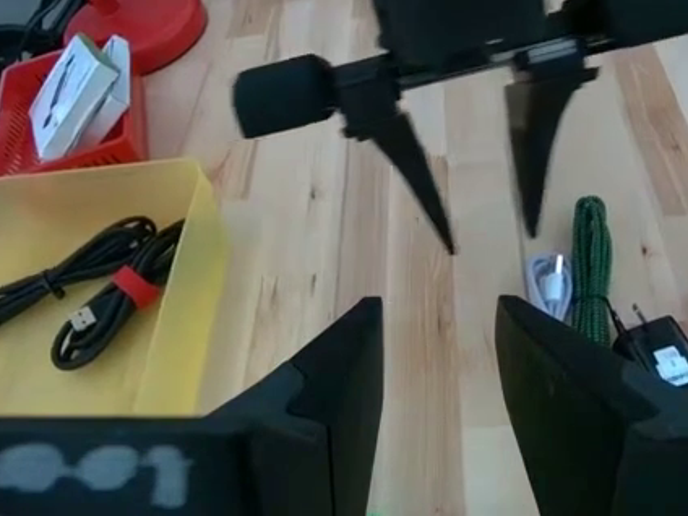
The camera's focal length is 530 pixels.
Operator: Turned upside down by a half turn, would the image show the black adapter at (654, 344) in its right half?
Robot: no
Operator: If this photo were mirrored left to right, would the black adapter end up on the right half?
Robot: no
Operator: Would it be wrong to say the part of the red tray at (12, 158) is in the left half of the picture?
Robot: no
